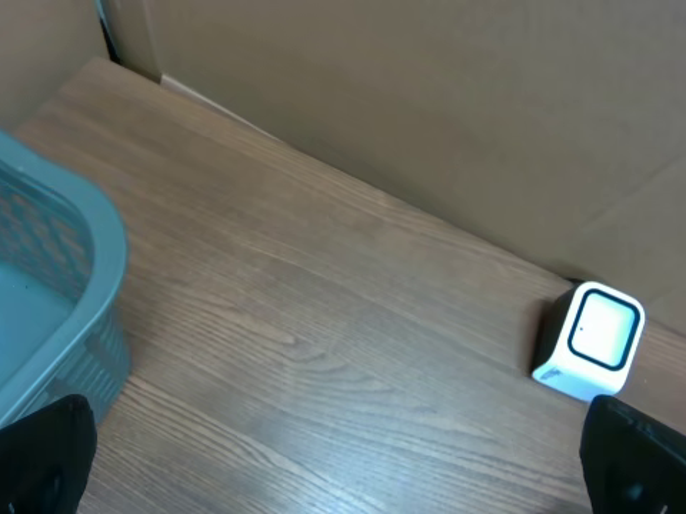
Can you tell me which is farther away, the spot at pixel x=675, y=150 or the spot at pixel x=65, y=130?
Answer:
spot at pixel x=65, y=130
Distance of the spot at pixel x=560, y=283 from the lens? Use inches.
Answer:
26.2
Depth reading at the spot at pixel x=449, y=399? Use inches.
Answer:
22.0
For this image, is the spot at pixel x=316, y=247 less than 40 inches away from the camera? True or false?
Answer:
true
Tell me the distance from the camera to the spot at pixel x=428, y=166. Use inches.
Answer:
24.5
What distance separates the spot at pixel x=519, y=154 from the camera? Use inches.
Answer:
21.4
